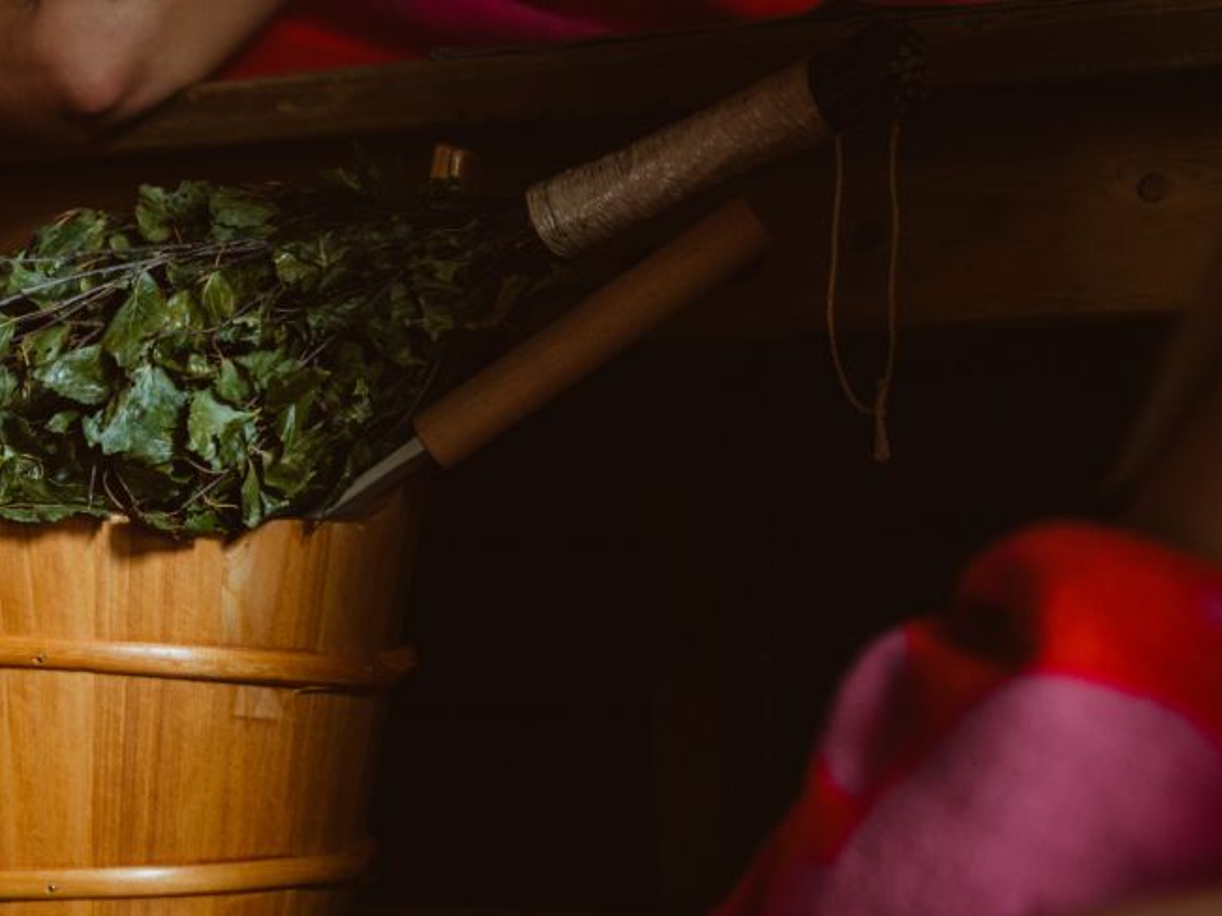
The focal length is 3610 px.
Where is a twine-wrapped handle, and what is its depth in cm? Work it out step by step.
Location: (733, 139)
Edges: (537, 228), (920, 49)
Apparent size = √((920 - 537)² + (228 - 49)²) = 423 px
True size ≈ 19.0 cm
Depth = focal length × true size / apparent size = 3610 × 19.0 / 423 = 162.2 cm
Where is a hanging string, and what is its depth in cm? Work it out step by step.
Location: (892, 286)
Edges: (875, 460), (894, 121)
Apparent size = √((894 - 875)² + (460 - 121)²) = 340 px
True size ≈ 15.5 cm
Depth = focal length × true size / apparent size = 3610 × 15.5 / 340 = 164.6 cm
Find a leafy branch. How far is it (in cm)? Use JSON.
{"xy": [143, 366], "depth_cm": 162.7}
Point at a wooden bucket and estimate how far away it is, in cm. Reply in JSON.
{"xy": [81, 723], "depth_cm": 165.4}
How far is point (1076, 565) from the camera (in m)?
1.056
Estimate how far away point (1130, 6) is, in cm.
159.9
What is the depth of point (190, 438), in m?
1.624
